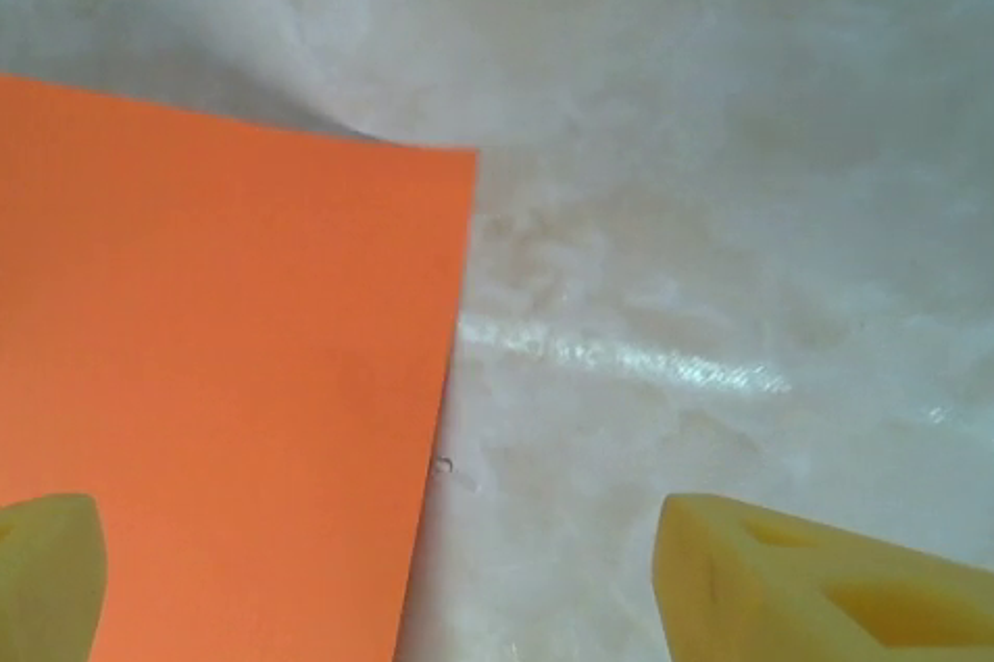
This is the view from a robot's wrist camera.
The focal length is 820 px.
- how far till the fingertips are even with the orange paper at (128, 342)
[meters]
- The axial distance from the jaws to the orange paper at (128, 342) is 0.122 m.
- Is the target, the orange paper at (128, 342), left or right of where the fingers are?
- To reach the orange paper at (128, 342), the hand has to go left.
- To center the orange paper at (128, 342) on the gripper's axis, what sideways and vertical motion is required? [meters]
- Aligning the claw with the orange paper at (128, 342) in the gripper frame takes 0.069 m left and 0.056 m down.
